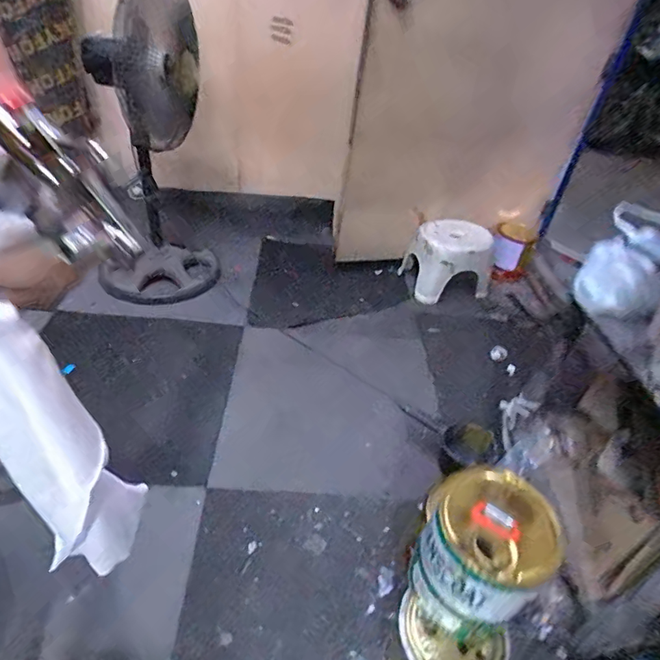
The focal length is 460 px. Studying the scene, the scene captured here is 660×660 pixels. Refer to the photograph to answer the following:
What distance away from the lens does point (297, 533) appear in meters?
1.012

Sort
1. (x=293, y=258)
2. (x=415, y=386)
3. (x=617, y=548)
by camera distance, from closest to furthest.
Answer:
(x=617, y=548) < (x=415, y=386) < (x=293, y=258)

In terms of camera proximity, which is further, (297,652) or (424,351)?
(424,351)

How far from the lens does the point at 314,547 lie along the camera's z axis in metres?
0.992

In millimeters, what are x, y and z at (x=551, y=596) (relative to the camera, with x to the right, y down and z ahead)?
(438, 528, 908)

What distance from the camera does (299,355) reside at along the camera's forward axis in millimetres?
1546

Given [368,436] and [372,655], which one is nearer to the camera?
[372,655]

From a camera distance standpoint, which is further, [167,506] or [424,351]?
[424,351]

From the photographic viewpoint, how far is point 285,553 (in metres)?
0.981

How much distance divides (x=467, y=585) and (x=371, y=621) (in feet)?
1.232

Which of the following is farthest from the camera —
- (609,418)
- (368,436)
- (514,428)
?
(368,436)

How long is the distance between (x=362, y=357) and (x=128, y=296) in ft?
2.730

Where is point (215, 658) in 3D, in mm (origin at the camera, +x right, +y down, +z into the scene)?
(-208, 596, 833)

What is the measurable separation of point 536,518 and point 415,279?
4.181 ft

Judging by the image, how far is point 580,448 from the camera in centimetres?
100.0

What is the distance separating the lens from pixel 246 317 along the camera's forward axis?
158.7 cm

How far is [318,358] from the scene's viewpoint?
1.527m

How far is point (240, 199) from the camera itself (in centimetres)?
200.2

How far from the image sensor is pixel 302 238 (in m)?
2.051

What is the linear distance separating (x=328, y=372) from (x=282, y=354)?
176 millimetres

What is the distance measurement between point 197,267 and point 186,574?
3.540 feet

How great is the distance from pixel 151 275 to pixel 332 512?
3.512 feet

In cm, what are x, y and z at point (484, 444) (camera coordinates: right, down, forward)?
(39.2, 28.9, 116.4)
